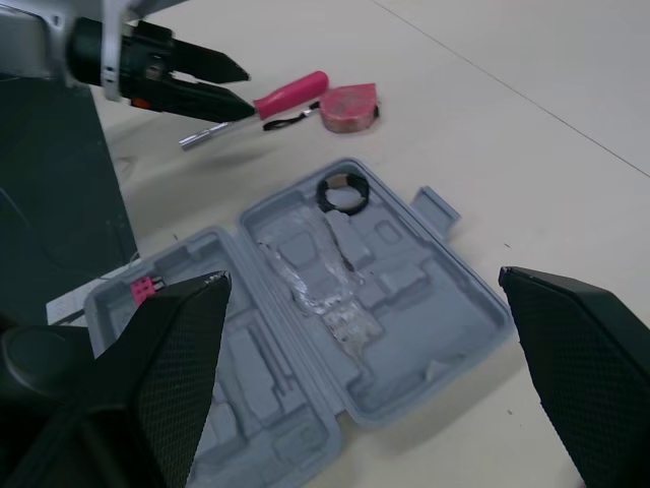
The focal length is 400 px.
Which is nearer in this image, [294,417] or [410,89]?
[294,417]

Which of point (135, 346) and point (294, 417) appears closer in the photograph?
point (135, 346)

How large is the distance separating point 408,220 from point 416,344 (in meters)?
0.096

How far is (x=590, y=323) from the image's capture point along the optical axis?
67 mm

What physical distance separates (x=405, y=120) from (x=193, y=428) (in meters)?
0.378

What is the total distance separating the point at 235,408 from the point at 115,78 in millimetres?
245

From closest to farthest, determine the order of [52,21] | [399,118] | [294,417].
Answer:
1. [294,417]
2. [52,21]
3. [399,118]

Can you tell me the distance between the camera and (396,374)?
0.248 m

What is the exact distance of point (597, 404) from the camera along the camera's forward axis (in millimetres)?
66

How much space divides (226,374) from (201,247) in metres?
0.106

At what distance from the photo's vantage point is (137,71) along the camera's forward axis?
287mm

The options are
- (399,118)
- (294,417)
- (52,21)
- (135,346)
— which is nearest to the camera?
(135,346)

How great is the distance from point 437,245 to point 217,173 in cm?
22.6

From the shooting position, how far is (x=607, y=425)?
6.4 centimetres

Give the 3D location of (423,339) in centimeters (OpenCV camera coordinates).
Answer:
(6.2, 6.1, 26.0)

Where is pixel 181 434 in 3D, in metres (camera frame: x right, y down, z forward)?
(-0.025, 0.033, 0.069)

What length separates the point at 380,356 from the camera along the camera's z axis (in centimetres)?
25.7

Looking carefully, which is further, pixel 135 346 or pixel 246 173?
pixel 246 173

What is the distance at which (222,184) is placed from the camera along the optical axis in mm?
384

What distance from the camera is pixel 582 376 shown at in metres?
0.069

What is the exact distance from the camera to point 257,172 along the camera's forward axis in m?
0.387

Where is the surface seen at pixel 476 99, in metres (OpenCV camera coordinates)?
(0.152, -0.148, 0.405)
